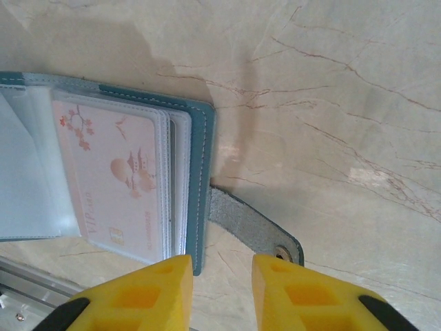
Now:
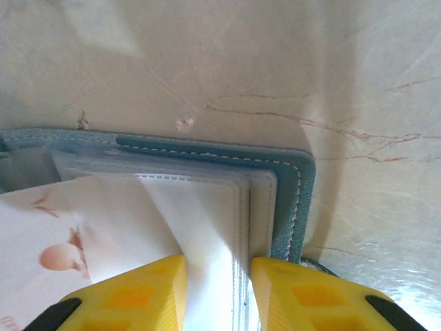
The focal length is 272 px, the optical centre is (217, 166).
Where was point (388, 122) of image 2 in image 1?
[252, 81]
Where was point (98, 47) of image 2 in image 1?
[92, 32]
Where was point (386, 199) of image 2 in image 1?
[261, 137]
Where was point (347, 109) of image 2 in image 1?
[229, 73]
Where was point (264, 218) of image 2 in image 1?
[185, 147]
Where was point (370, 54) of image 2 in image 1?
[236, 39]
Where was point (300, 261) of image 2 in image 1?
[216, 189]
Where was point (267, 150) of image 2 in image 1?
[187, 100]
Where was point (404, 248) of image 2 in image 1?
[279, 176]
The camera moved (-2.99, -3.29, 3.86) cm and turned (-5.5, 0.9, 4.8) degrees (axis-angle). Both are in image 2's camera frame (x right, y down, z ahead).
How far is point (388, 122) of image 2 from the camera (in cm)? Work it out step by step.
Match in image 1: (252, 81)
Lens distortion: small
Without the rotation = (252, 81) rotated by (5.5, -0.9, -4.8) degrees = (240, 49)
Parallax in x = 240 − 388 = -148 px
Pixels from centre = 240 − 217 = 23 px
Depth = (focal length × move right − pixels from centre × move ahead) / parallax = (272 × (-2.99) − 23 × 3.86) / (-148) = (-813.28 − 88.78) / (-148) = -902.06 / (-148) = 6.1 cm
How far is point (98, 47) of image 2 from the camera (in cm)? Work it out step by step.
Match in image 1: (92, 32)
Lens distortion: small
Without the rotation = (92, 32) rotated by (5.5, -0.9, -4.8) degrees = (67, 9)
Parallax in y = 9 − 47 = -38 px
Pixels from centre = 9 − 166 = -157 px
Depth = (focal length × move down − pixels from centre × move ahead) / parallax = (272 × (-3.29) − (-157) × 3.86) / (-38) = (-894.88 − (-606.02)) / (-38) = -288.86 / (-38) = 7.6 cm
